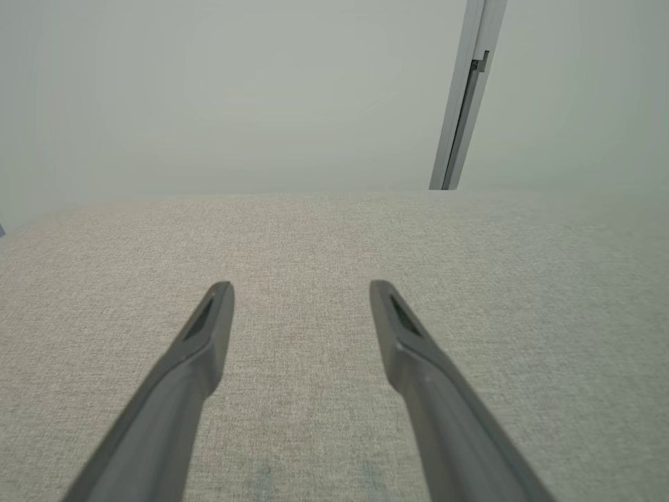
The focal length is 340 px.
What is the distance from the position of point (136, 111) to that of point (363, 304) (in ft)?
1.847

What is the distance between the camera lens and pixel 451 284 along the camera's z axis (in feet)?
0.867

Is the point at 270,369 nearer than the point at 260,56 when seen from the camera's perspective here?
Yes

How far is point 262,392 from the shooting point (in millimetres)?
188

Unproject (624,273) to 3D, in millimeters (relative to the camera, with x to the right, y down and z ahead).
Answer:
(230, 18, 286)

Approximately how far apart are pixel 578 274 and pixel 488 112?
1.531 ft

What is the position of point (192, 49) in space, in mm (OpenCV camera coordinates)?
(-227, -322, 527)

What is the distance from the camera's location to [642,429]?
181 millimetres

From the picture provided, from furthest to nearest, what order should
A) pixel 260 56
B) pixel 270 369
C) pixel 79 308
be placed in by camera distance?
pixel 260 56 > pixel 79 308 > pixel 270 369

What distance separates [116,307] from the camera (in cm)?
23.7

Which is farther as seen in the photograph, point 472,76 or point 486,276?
point 472,76

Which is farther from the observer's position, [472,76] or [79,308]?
[472,76]

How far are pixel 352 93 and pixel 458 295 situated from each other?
1.507ft

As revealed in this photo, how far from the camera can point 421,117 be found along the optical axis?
0.636 m

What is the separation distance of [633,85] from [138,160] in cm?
91.4

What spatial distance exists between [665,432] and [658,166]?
0.790m

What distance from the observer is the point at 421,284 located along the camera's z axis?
0.263 meters

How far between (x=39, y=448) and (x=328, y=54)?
0.592m

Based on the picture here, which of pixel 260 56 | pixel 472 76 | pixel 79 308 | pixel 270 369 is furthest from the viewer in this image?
pixel 472 76

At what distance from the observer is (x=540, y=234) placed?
1.092ft

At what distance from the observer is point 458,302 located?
0.816 feet

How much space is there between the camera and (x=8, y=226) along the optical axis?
2.219 feet

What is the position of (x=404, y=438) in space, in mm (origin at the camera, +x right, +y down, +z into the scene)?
(34, 91, 173)
